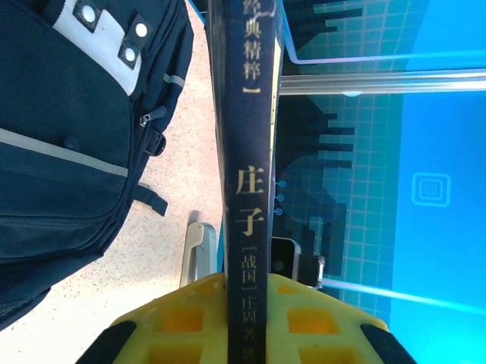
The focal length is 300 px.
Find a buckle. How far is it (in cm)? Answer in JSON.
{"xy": [156, 145], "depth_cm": 39.3}
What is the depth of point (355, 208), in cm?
71.4
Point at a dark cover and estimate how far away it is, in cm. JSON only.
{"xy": [244, 28], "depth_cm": 5.1}
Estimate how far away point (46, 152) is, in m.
0.232
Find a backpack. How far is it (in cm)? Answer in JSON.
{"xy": [93, 70], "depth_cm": 28.3}
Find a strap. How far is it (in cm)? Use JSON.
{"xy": [144, 195], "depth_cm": 43.9}
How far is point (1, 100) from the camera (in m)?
0.199
